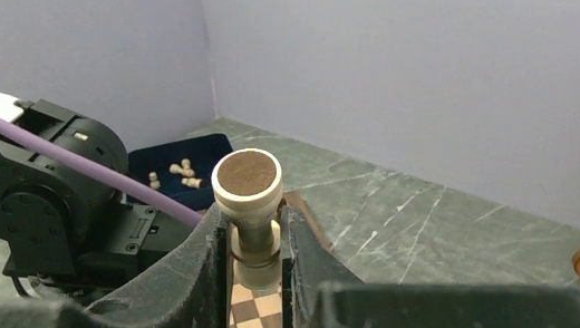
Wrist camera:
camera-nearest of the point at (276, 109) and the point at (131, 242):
point at (131, 242)
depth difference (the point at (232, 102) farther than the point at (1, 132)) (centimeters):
81.6
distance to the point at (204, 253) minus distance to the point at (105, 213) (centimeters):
-19.5
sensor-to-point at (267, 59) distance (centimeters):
94.2
